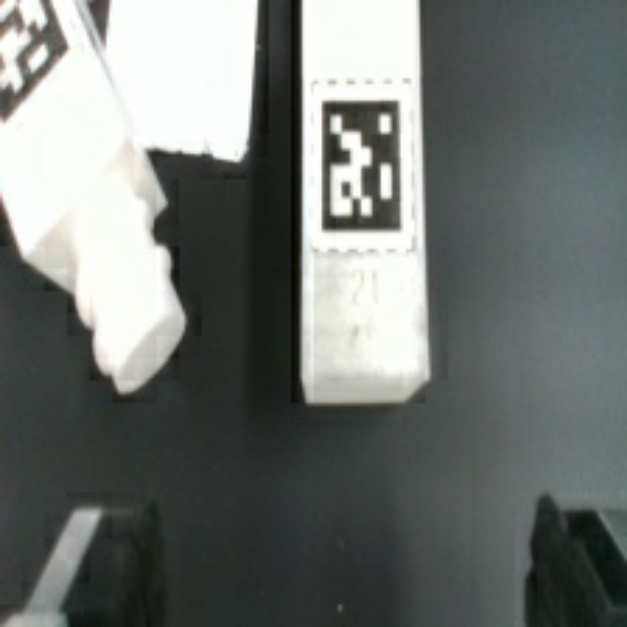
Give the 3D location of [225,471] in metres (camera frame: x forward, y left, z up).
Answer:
(0.130, 0.027, -0.027)

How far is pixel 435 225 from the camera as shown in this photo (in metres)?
0.139

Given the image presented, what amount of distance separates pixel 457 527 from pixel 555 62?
91 millimetres

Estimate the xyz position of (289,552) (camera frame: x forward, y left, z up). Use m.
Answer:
(0.127, 0.008, -0.039)

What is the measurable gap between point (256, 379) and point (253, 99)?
52 mm

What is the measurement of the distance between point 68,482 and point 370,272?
3.73 inches

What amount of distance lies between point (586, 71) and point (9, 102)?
0.171m

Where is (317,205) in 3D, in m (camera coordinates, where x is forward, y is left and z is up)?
(0.108, 0.000, 0.014)

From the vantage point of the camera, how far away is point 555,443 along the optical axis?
0.428 feet

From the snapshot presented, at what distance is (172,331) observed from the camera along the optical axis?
0.121 meters

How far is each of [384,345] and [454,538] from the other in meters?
0.047

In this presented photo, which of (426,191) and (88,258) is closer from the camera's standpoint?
(88,258)

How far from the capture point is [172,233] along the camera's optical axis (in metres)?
0.139

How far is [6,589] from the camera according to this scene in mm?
126

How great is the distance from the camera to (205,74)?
5.72 inches

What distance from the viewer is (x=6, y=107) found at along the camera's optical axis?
0.112 meters

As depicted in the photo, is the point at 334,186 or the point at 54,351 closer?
the point at 334,186

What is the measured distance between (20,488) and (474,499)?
0.434ft

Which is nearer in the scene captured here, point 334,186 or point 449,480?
point 334,186

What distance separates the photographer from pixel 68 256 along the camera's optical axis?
115mm

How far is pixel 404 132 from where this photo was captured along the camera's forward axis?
0.110 meters
